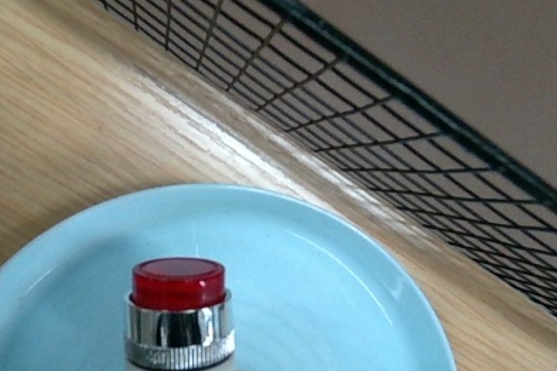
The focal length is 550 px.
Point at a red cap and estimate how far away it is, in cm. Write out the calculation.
Pixel: (173, 284)
Edges: (133, 283), (224, 283)
Size in pixels = 224 - 133 = 91 px
Real size: about 2.4 cm
Depth = focal length * real size / size in pixels = 550 * 2.4 / 91 = 14.5 cm
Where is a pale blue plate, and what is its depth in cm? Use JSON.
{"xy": [344, 346], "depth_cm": 21.0}
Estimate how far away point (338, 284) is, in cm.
20.3
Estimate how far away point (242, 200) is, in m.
0.185
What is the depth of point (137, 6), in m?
0.167
